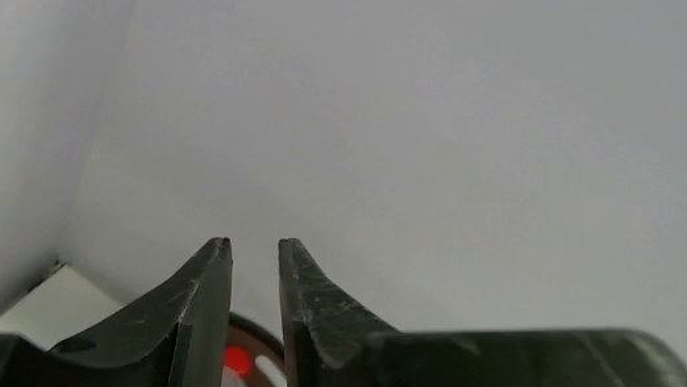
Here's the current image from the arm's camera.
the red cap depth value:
48.7 centimeters
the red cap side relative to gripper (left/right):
left
